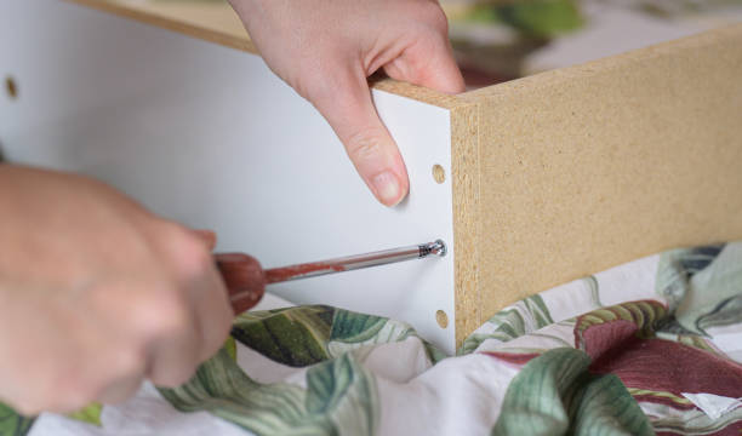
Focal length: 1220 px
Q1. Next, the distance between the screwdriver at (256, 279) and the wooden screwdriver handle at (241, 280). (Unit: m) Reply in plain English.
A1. I'd say 0.007 metres.

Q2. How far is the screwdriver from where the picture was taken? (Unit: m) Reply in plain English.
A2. It's 0.559 metres away.

